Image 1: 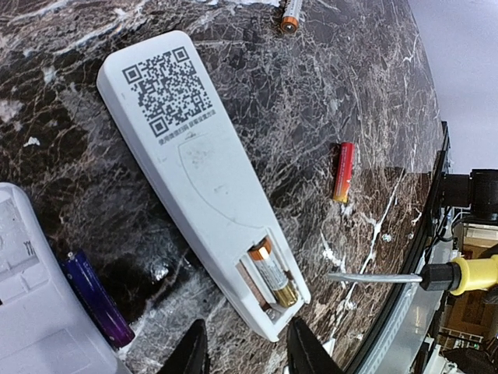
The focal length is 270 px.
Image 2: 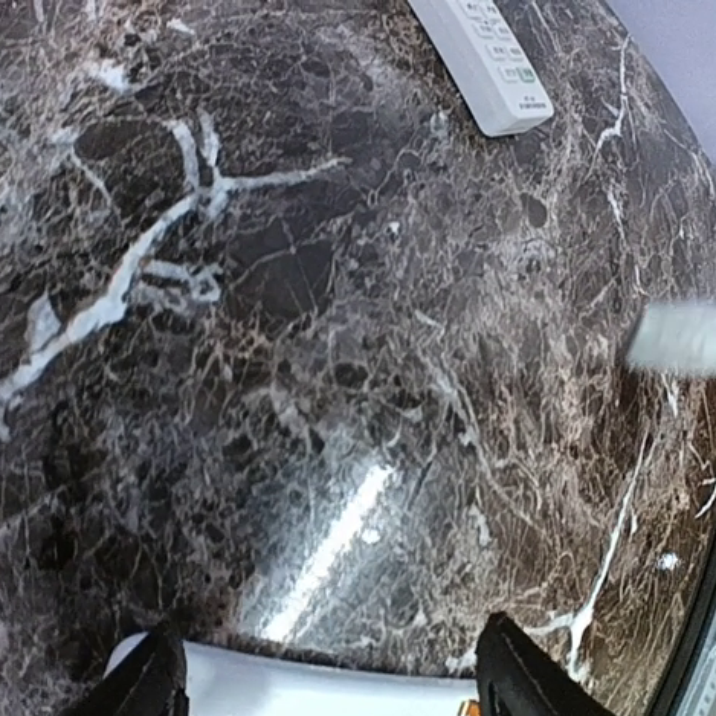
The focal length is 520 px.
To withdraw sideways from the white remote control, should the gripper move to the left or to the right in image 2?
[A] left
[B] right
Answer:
A
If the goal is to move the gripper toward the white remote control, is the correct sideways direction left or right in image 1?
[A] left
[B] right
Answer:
A
